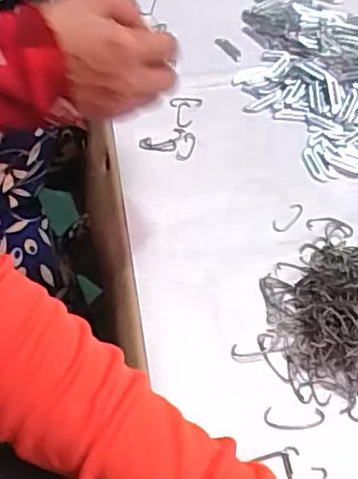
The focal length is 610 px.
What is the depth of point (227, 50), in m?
0.637
